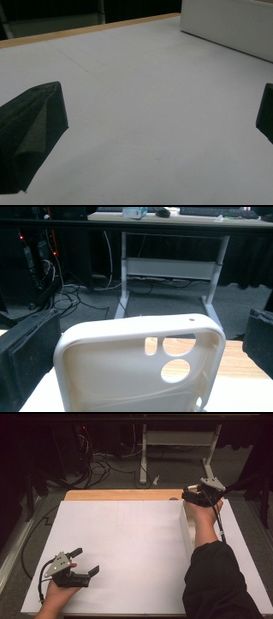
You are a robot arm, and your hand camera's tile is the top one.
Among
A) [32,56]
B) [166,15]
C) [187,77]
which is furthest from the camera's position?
[166,15]

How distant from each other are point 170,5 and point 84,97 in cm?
148.8

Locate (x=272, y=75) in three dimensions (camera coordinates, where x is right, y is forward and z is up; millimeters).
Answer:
(232, 308, 45)

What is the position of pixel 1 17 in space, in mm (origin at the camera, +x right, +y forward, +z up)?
(-921, 1390, 584)

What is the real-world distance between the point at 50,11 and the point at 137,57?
1587 mm

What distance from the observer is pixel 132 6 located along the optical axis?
67.43 inches

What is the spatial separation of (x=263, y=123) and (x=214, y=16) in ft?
1.182

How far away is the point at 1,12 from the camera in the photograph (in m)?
1.381

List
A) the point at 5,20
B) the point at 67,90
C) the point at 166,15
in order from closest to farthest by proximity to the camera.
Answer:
the point at 67,90 → the point at 166,15 → the point at 5,20

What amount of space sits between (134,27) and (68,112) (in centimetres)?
33.8

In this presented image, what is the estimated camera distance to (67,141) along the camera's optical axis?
18.6cm

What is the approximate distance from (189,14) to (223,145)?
0.338 metres

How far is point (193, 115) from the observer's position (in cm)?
22.0

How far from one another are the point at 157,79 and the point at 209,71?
0.315 ft

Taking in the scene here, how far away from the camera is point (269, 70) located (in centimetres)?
32.3

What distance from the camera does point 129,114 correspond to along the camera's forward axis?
219mm

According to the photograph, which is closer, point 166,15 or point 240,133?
point 240,133

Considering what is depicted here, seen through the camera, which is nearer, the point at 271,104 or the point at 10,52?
the point at 271,104

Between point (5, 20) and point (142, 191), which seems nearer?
point (142, 191)

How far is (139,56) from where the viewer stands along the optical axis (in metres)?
0.345

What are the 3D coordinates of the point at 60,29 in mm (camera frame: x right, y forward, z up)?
(-651, 1715, 630)

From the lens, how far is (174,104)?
0.236 metres

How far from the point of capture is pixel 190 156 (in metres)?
0.174
